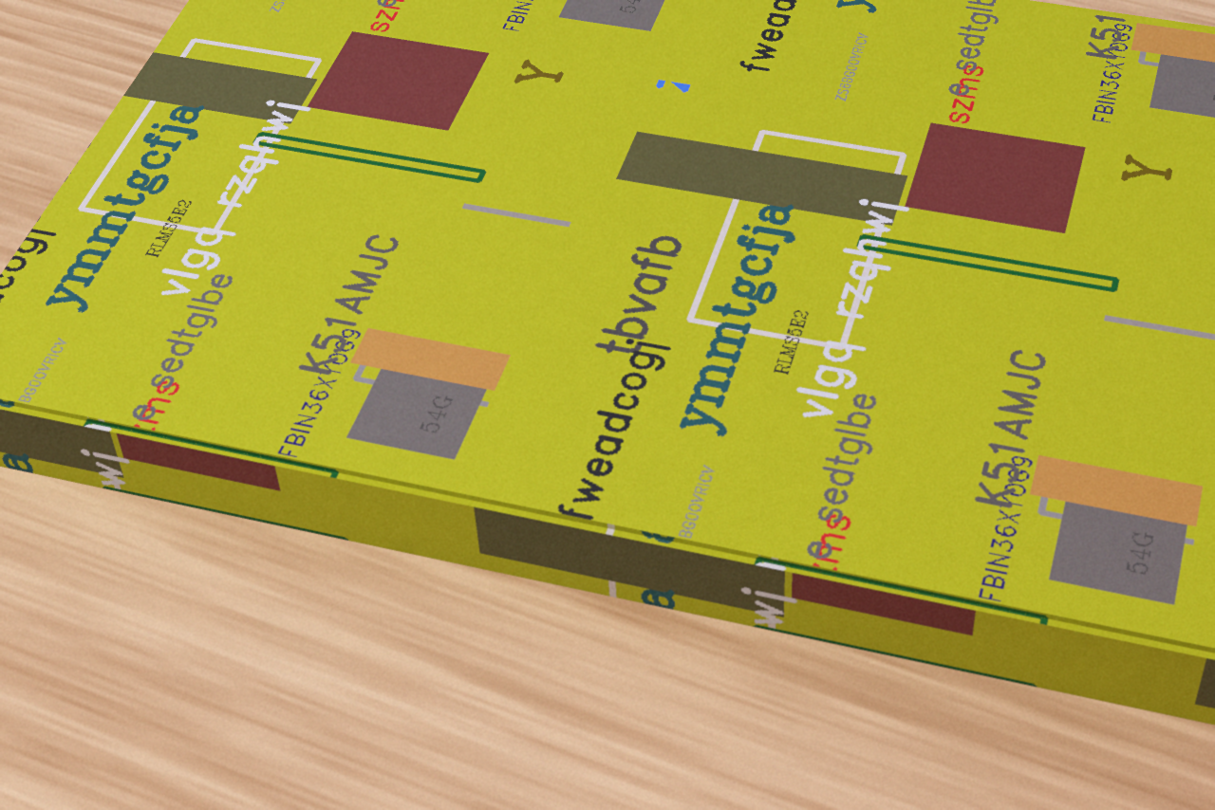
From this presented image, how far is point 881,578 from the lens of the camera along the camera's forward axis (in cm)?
28.5

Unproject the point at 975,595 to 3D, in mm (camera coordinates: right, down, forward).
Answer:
(46, 24, 282)

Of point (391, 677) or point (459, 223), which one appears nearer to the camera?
point (391, 677)

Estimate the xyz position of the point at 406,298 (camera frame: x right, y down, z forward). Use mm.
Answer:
(-29, -15, 323)

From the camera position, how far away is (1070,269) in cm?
32.1

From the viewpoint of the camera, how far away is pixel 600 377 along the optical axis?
1.020ft

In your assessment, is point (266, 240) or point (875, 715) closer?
point (875, 715)

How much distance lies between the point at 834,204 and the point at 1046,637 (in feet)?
0.266

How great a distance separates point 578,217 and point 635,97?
0.029 m

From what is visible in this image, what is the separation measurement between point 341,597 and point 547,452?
0.113ft

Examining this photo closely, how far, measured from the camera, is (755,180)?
0.337 metres

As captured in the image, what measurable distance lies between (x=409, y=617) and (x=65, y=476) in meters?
0.057

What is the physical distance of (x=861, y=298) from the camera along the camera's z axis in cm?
31.9

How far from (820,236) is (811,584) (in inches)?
2.47

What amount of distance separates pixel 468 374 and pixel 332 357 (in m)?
0.020

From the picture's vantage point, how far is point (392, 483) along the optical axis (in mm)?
300

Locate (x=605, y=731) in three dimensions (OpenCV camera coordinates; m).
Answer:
(0.000, 0.042, 0.288)

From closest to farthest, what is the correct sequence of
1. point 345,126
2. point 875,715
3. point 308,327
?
point 875,715
point 308,327
point 345,126

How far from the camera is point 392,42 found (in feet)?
1.194

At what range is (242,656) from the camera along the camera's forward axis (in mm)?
299

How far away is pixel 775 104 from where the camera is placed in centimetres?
34.9

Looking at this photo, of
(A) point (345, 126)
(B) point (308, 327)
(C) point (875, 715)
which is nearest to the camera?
(C) point (875, 715)
